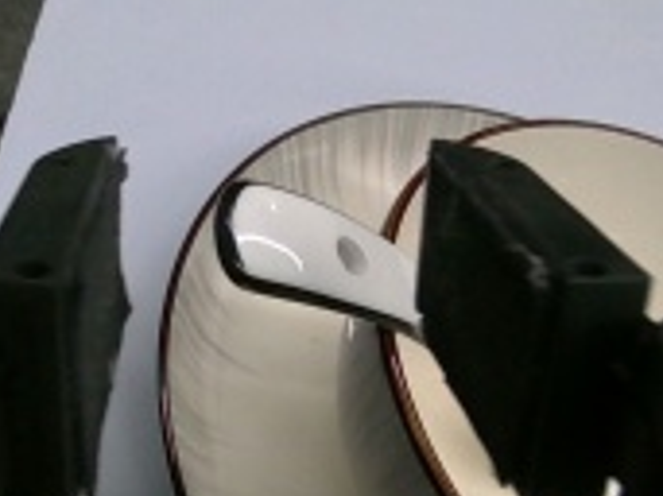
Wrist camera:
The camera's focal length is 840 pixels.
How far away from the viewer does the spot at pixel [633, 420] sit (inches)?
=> 3.2
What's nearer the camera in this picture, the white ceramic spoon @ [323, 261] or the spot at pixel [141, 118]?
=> white ceramic spoon @ [323, 261]
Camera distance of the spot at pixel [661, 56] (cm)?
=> 34.2
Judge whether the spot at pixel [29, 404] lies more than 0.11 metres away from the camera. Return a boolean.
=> false
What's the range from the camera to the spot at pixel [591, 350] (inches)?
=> 3.3
